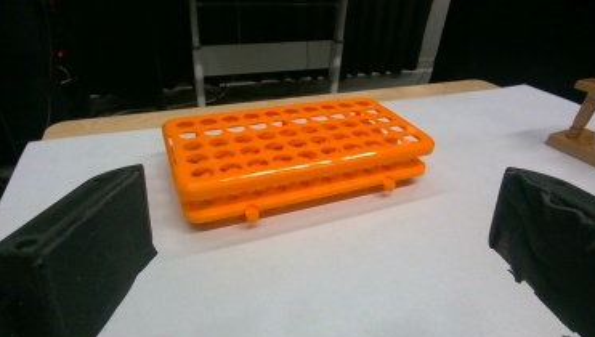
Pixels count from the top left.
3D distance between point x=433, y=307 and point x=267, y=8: 7 feet.
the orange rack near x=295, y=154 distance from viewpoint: 1 foot.
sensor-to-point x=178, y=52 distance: 7 feet.
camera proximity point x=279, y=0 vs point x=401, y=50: Point x=279, y=0.
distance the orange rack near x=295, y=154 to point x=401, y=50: 8 feet.
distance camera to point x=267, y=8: 6 feet.
